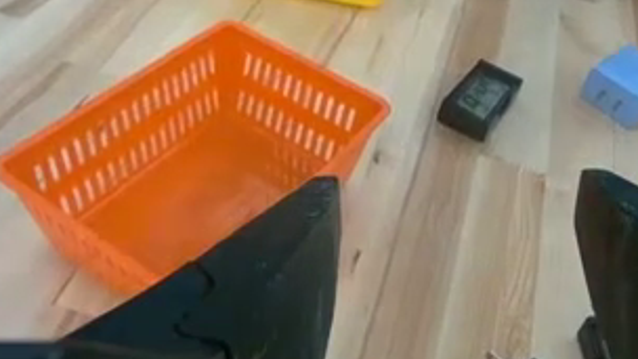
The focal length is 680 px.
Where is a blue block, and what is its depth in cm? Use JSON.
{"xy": [632, 80], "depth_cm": 47.2}
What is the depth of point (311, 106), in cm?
37.8
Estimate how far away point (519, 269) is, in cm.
36.0
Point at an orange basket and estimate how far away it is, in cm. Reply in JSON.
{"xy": [179, 154], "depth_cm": 37.7}
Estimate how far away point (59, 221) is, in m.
0.27
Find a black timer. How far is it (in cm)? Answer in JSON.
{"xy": [477, 101], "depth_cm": 44.1}
